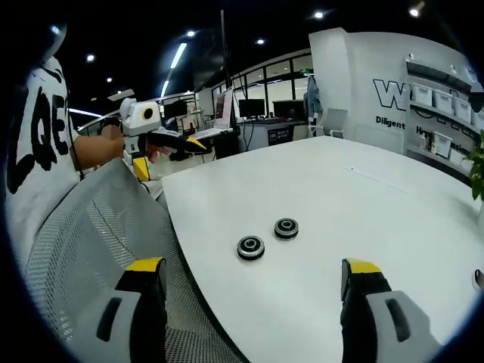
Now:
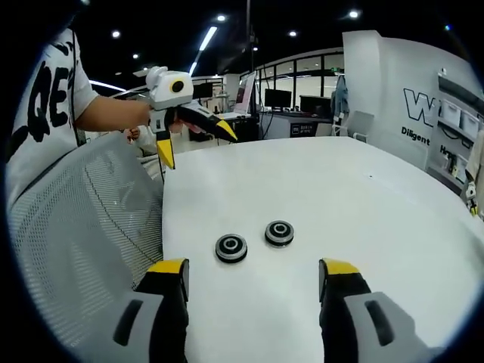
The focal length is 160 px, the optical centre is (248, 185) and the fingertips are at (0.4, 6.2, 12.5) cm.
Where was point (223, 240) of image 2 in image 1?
[243, 241]
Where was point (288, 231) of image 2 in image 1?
[293, 226]
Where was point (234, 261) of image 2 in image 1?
[255, 258]
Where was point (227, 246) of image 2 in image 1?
[247, 245]
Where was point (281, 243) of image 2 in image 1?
[289, 235]
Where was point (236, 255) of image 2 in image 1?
[256, 252]
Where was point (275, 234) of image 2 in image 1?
[283, 229]
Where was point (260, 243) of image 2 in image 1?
[272, 238]
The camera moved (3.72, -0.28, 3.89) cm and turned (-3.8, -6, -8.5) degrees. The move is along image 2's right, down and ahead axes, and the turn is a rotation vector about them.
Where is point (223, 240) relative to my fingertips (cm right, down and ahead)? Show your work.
Match in image 1: (243, 241)
Lens distortion: small
Without the rotation = (243, 241) rotated by (3.8, 6, 8.5) degrees = (252, 229)
Shift in x = 252 - 223 = 29 px
Pixels from centre = 252 - 248 = 4 px
Depth = (focal length * move right - pixels from centre * move ahead) / shift = (160 * 3.72 - 4 * 3.89) / 29 = (595.2 - 15.56) / 29 = 579.64 / 29 = 20.0 cm
Right of the camera: about -3.3 cm
Down from the camera: about 7.2 cm
From the fingertips = (right, down, depth) - fingertips = (-3.3, 7.2, 20.0) - (0.4, 6.2, 12.5) = (-3.7, 1.0, 7.5) cm
If I closed now, would that point be between the fingertips? no
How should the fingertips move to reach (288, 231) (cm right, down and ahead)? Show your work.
Match in image 1: (293, 226)
Lens distortion: small
Without the rotation = (293, 226) rotated by (3.8, 6, 8.5) degrees = (305, 224)
Shift in x = 305 - 288 = 17 px
Pixels from centre = 305 - 248 = 57 px
Depth = (focal length * move right - pixels from centre * move ahead) / shift = (160 * 3.72 - 57 * 3.89) / 17 = (595.2 - 221.73) / 17 = 373.47 / 17 = 22.0 cm
Right of the camera: about 5.7 cm
Down from the camera: about 6.7 cm
From the fingertips = (right, down, depth) - fingertips = (5.7, 6.7, 22.0) - (0.4, 6.2, 12.5) = (5.3, 0.5, 9.5) cm
If I closed now, would that point be between the fingertips? no
